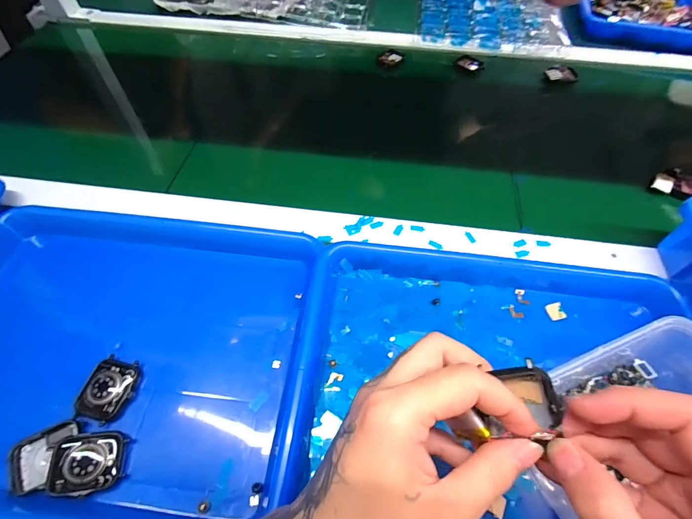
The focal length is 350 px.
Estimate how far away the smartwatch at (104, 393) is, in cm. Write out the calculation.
Edge pixels: (136, 362), (97, 422)
Real size ≈ 5.6 cm
Size in pixels = √((136 - 97)² + (422 - 362)²) = 72 px
Depth = focal length × real size / size in pixels = 350 × 5.6 / 72 = 27.2 cm
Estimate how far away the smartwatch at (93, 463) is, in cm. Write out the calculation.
Edge pixels: (49, 464), (124, 463)
Real size ≈ 5.2 cm
Size in pixels = √((124 - 49)² + (464 - 463)²) = 75 px
Depth = focal length × real size / size in pixels = 350 × 5.2 / 75 = 24.3 cm
